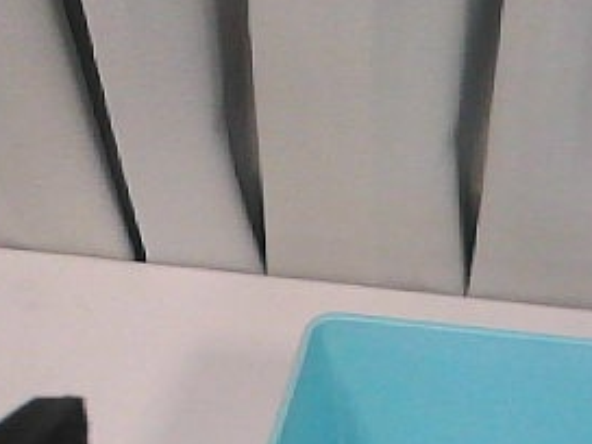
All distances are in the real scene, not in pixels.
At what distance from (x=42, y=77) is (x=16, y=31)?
31 millimetres

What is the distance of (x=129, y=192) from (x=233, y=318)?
98 millimetres

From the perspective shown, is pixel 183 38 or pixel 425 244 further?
pixel 425 244

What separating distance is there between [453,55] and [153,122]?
0.172m

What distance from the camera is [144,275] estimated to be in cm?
68.7

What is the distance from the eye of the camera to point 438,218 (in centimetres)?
61.0

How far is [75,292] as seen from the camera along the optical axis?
67.8cm

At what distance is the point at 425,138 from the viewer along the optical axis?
1.867 feet

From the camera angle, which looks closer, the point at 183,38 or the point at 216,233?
the point at 183,38

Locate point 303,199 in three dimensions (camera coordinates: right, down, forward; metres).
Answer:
(0.005, -0.013, 0.622)

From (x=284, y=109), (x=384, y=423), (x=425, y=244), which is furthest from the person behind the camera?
(x=425, y=244)

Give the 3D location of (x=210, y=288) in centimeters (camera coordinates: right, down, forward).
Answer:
(-5.3, 4.1, 67.4)

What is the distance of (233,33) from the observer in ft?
1.883

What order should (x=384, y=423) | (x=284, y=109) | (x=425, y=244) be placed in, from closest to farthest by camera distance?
(x=384, y=423), (x=284, y=109), (x=425, y=244)

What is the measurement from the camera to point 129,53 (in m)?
0.567

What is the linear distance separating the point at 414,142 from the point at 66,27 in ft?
0.650

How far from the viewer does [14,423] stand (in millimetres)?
107

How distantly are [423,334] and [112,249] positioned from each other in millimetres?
282

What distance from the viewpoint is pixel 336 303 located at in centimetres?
65.7

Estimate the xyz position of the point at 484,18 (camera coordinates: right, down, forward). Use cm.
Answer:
(9.5, -10.3, 53.6)

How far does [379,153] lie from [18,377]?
240 mm

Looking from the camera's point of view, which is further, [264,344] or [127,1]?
[264,344]

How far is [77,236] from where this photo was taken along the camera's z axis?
0.696m
